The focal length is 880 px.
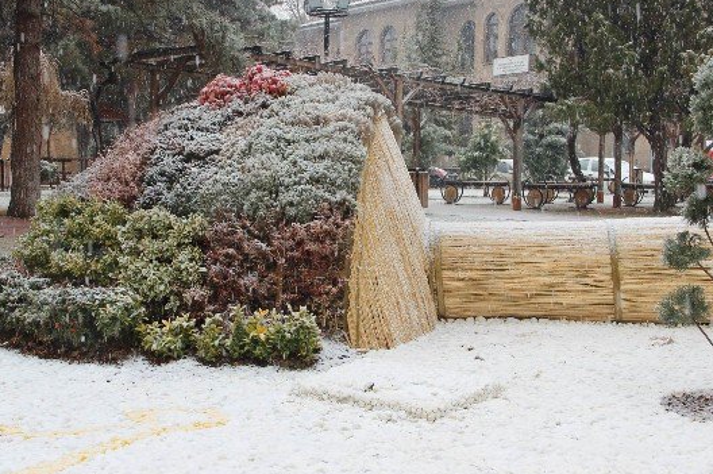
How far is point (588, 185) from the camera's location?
21.6m

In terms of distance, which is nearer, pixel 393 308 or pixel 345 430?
pixel 345 430

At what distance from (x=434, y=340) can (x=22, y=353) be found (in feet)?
8.99

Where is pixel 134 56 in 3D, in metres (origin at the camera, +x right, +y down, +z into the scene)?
(-4.31, -3.51, 17.11)

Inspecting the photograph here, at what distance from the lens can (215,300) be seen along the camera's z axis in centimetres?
593

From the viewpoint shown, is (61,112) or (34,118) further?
(61,112)

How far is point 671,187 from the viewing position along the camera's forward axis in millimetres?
4681

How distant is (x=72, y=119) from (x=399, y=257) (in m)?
23.2

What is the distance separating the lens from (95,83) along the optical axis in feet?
82.9

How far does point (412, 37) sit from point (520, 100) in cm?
2220

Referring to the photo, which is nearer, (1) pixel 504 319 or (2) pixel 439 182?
(1) pixel 504 319

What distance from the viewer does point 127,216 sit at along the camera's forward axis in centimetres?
641

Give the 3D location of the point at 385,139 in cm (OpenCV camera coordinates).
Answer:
(23, -78, 706)

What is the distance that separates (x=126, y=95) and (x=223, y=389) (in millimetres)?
22571

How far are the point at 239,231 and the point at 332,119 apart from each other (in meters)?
1.26

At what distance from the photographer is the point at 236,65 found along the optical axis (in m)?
17.1

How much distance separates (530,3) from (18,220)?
13.0 m

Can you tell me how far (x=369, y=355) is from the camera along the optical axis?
5642 mm

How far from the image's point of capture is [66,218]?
6766 millimetres

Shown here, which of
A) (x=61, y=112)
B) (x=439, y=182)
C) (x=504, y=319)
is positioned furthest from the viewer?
(x=439, y=182)

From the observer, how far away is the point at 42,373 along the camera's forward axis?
5.18m

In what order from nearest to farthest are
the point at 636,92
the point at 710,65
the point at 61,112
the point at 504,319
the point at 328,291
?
the point at 710,65 < the point at 328,291 < the point at 504,319 < the point at 636,92 < the point at 61,112

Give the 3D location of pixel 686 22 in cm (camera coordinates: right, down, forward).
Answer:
(687, -447, 1809)
